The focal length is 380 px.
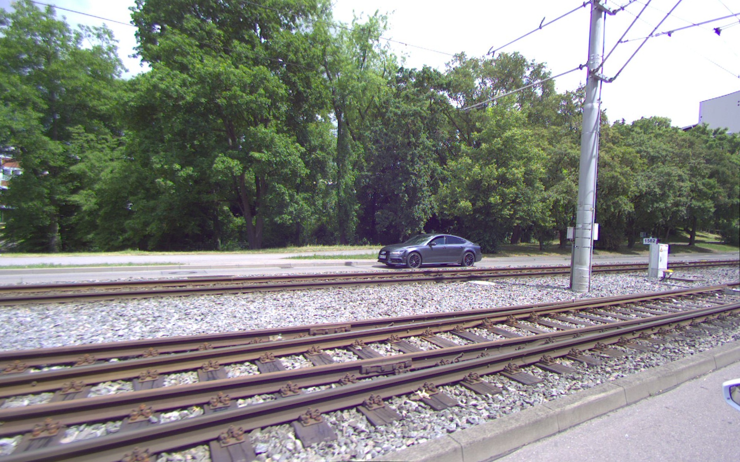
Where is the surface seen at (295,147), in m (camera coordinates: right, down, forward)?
(-4.31, -4.60, 20.99)

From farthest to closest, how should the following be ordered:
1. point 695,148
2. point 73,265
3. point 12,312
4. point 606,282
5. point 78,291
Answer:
point 695,148 → point 73,265 → point 606,282 → point 78,291 → point 12,312

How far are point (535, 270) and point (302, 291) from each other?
343 inches

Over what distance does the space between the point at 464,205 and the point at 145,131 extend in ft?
59.7

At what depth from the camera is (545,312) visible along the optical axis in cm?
710

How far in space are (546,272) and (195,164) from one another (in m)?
17.7

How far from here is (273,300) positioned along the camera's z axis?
298 inches

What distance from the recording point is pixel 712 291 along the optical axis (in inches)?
408

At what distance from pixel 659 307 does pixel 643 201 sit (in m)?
26.8

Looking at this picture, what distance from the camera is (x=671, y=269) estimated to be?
15188 mm

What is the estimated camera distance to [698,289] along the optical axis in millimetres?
10448

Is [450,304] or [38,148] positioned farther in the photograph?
[38,148]

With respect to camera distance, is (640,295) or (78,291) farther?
(640,295)

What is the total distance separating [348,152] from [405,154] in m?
4.89

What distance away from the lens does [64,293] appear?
7106 millimetres

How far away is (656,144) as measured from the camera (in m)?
30.7

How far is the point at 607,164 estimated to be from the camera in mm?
26544

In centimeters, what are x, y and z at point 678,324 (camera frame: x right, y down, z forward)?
(519, 148, 645)

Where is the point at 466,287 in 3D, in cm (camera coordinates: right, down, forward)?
(242, 132, 979)

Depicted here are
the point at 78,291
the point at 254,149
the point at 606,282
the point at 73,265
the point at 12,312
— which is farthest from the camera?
the point at 254,149

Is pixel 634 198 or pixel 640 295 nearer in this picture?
pixel 640 295

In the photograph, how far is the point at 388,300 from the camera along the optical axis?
25.6 ft

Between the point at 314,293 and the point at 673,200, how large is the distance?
38656 mm
